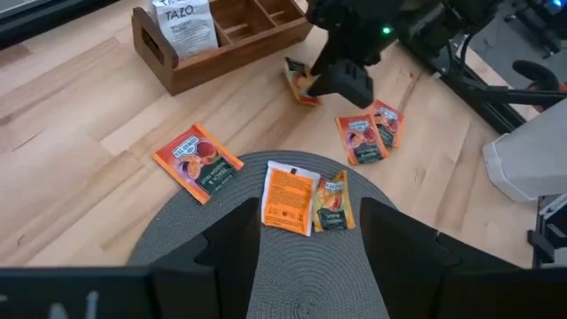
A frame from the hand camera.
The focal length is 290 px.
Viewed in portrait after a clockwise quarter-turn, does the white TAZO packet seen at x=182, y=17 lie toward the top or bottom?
top
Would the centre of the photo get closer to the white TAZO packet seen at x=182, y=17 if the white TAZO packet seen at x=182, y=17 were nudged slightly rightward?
yes
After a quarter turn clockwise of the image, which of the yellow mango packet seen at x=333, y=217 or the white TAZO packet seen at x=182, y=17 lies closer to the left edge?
the yellow mango packet
